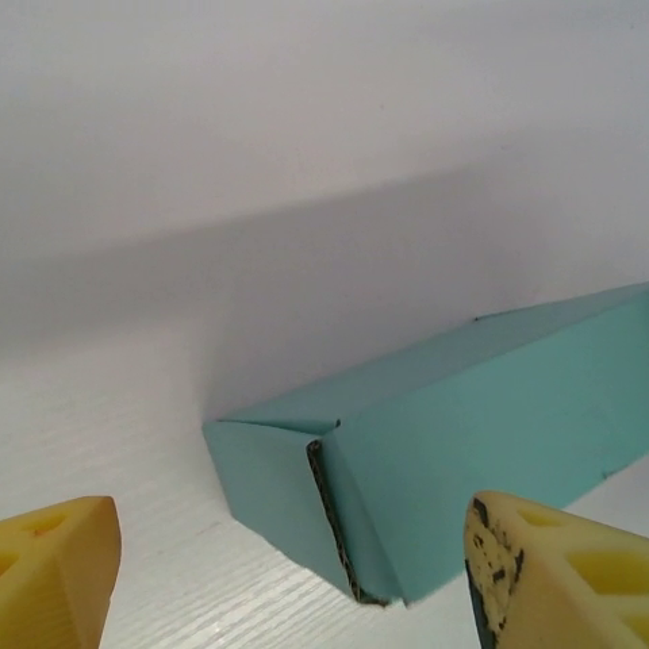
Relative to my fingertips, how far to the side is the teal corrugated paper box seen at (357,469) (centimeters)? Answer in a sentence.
Laterally, the teal corrugated paper box seen at (357,469) lies away from the gripper tips by 1.4cm to the right.

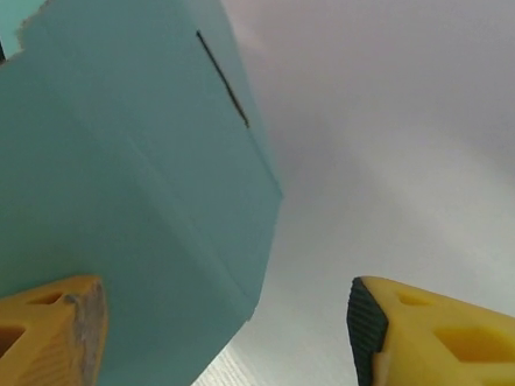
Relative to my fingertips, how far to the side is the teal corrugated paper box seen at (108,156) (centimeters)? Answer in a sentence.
Laterally, the teal corrugated paper box seen at (108,156) lies away from the gripper tips by 2.2cm to the left.

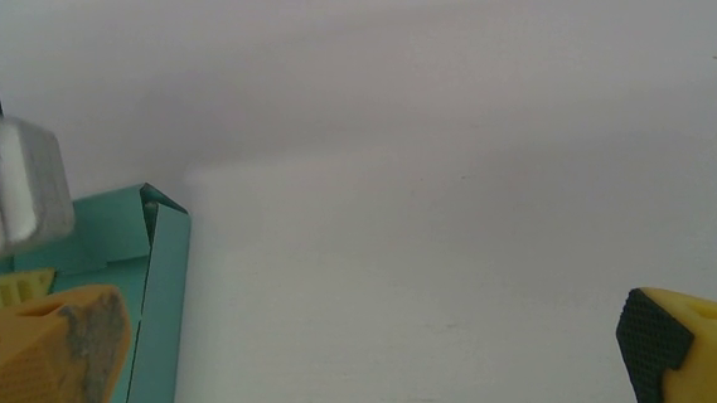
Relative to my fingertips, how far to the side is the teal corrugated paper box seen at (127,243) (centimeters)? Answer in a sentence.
Laterally, the teal corrugated paper box seen at (127,243) lies away from the gripper tips by 14.5cm to the left.

